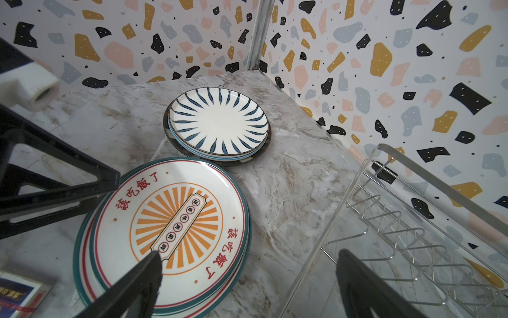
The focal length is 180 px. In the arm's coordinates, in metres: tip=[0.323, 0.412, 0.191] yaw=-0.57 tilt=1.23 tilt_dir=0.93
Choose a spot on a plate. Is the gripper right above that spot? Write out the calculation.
Plate: at (217, 120)
Spot straight below the gripper: (220, 299)
Offset right in the picture ≈ -0.036 m
Offset up in the picture ≈ 0.284 m
Picture right, in the arm's axes = (cos(yaw), sin(yaw)) = (cos(-0.57), sin(-0.57)) = (0.842, -0.540)
Picture up, in the arm's axes = (-sin(yaw), cos(yaw)) = (0.540, 0.842)
Move = offset right × picture right + offset up × picture up = -0.036 × (0.842, -0.540) + 0.284 × (0.540, 0.842) = (0.123, 0.259) m
Goal = tip + move = (0.323, 0.412) + (0.123, 0.259) = (0.446, 0.671) m
Distance to move = √(0.123² + 0.259²) = 0.287 m
Lined up (within 0.02 m)? 0.287 ≥ 0.02, so no
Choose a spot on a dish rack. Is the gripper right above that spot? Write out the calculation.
Dish rack: at (374, 225)
Spot straight below the gripper: (220, 299)
Offset right in the picture ≈ 0.287 m
Offset up in the picture ≈ 0.116 m
Picture right, in the arm's axes = (cos(yaw), sin(yaw)) = (cos(-0.57), sin(-0.57)) = (0.842, -0.540)
Picture up, in the arm's axes = (-sin(yaw), cos(yaw)) = (0.540, 0.842)
Move = offset right × picture right + offset up × picture up = 0.287 × (0.842, -0.540) + 0.116 × (0.540, 0.842) = (0.304, -0.057) m
Goal = tip + move = (0.323, 0.412) + (0.304, -0.057) = (0.627, 0.355) m
Distance to move = √(0.304² + (-0.057)²) = 0.309 m
Lined up (within 0.02 m)? 0.309 ≥ 0.02, so no
